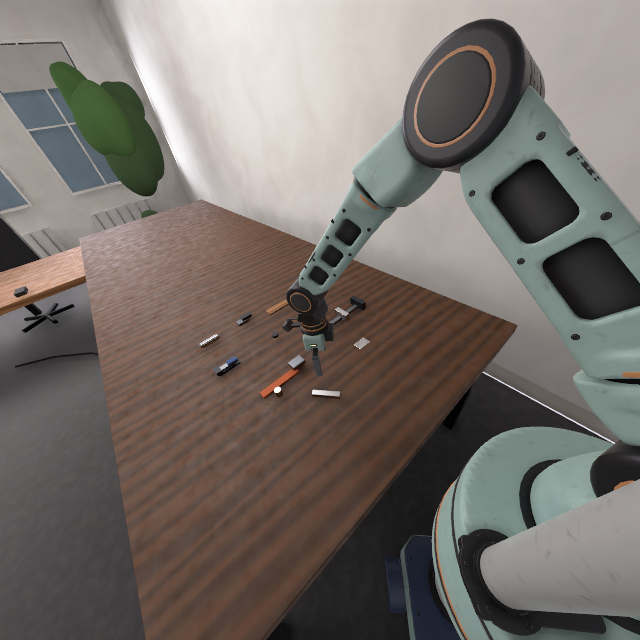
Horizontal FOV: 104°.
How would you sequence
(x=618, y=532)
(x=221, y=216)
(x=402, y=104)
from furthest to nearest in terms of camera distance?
(x=221, y=216) > (x=402, y=104) > (x=618, y=532)

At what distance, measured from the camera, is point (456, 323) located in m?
1.01

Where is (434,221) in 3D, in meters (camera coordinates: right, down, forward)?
(0.646, -0.556, 1.406)

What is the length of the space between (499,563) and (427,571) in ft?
2.95

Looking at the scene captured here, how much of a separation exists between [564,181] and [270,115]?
2.42 m

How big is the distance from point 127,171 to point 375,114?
3425 mm

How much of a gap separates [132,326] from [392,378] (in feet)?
4.33

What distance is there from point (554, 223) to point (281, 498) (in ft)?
2.48

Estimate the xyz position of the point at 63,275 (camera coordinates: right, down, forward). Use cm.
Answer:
(-204.4, -35.5, 198.5)

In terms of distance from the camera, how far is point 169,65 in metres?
2.82

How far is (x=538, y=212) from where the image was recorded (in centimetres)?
22.0

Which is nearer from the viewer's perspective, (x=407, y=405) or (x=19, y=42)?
(x=407, y=405)

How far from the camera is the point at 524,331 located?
1339 mm

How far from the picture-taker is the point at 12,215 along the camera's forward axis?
367.9 centimetres

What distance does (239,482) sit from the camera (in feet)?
2.25

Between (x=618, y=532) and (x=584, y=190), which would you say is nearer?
(x=618, y=532)

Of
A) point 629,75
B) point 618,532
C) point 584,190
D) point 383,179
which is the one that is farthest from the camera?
point 629,75

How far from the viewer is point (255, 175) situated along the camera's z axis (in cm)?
262.2

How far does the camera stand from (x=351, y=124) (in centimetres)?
148.8

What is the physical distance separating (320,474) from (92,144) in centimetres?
436.2

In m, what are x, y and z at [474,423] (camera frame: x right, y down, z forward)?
(0.894, 0.599, 1.442)

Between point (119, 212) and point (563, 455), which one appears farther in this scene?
point (119, 212)

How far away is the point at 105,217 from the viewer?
13.804 ft
